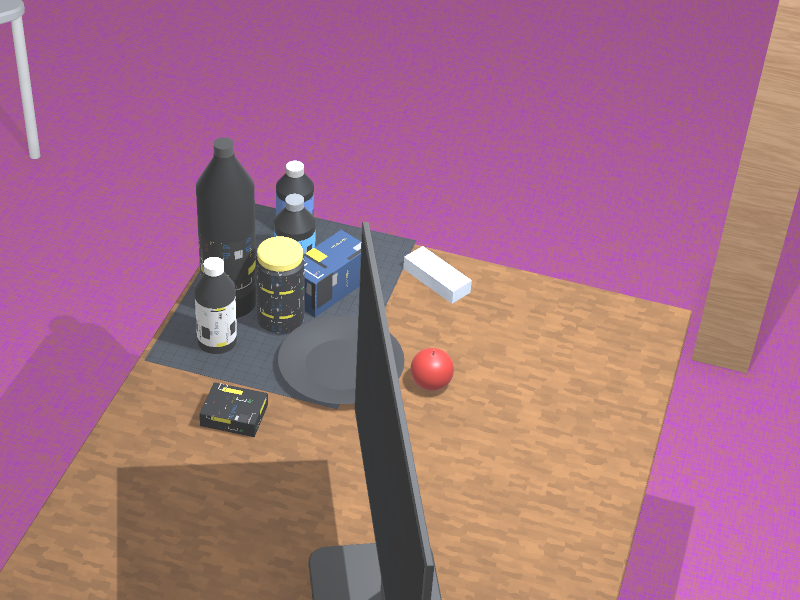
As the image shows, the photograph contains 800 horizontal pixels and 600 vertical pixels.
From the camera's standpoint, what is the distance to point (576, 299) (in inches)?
98.34

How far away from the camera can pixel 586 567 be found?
6.843ft

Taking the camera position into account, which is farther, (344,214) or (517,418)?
(344,214)

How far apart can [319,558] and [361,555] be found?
0.187 ft

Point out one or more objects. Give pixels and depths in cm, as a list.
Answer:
- block [437, 274]: 248.7 cm
- bottle [228, 221]: 229.0 cm

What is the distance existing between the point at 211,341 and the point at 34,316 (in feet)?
4.60

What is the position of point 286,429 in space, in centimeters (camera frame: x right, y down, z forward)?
(-16.7, 19.1, 225.0)

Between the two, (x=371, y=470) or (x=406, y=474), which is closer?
(x=406, y=474)

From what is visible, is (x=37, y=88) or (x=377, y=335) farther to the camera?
(x=37, y=88)

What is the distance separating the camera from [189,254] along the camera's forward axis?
3.82 meters

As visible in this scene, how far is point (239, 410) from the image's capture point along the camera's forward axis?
2.24 m

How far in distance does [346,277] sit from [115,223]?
1588 mm

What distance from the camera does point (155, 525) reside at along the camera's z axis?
210.4 centimetres

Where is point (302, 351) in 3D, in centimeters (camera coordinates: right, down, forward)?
(-15.1, 8.0, 236.3)

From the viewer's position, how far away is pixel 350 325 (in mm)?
2406

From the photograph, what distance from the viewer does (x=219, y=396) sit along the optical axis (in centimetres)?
225.5

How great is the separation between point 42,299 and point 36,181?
0.47 meters

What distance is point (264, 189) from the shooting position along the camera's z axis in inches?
158.55
